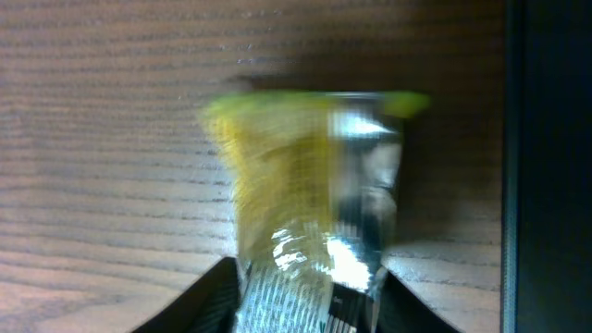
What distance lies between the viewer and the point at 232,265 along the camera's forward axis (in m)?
0.086

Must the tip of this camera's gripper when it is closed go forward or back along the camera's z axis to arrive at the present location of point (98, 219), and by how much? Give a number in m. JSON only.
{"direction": "forward", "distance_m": 0.021}

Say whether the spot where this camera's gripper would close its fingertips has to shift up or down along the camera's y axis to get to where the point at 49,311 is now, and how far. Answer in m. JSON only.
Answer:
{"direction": "down", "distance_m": 0.032}

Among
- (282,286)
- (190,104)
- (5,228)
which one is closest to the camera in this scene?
(282,286)

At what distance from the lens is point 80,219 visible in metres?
0.117

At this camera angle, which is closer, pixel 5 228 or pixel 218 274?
pixel 218 274

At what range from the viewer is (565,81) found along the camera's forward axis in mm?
80

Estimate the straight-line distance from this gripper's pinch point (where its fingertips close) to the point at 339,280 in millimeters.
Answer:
27

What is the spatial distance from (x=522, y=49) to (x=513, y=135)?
0.92 inches

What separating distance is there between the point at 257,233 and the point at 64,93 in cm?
8.7

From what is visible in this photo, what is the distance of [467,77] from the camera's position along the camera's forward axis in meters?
0.083

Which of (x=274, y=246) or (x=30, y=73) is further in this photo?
(x=30, y=73)

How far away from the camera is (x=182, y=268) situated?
0.117 meters

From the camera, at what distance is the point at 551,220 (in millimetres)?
91

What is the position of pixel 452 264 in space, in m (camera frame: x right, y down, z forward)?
(0.051, 0.032, 0.099)

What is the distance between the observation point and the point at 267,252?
2.92 inches

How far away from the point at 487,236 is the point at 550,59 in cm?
5.4

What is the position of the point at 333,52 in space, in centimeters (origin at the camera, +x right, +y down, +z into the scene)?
(1.0, -3.3, 8.7)

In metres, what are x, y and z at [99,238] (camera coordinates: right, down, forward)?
(-0.079, 0.028, 0.119)

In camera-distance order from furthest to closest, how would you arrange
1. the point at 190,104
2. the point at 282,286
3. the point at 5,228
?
the point at 5,228
the point at 190,104
the point at 282,286

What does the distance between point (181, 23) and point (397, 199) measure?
3.39 inches

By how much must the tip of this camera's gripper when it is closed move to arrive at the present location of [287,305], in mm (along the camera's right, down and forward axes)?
(-2, 0, -23)

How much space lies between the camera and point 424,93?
0.086 metres

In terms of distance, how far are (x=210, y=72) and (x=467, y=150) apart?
3.21 inches

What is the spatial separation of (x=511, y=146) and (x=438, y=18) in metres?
0.042

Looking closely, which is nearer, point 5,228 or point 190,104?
point 190,104

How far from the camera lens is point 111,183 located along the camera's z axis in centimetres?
11.0
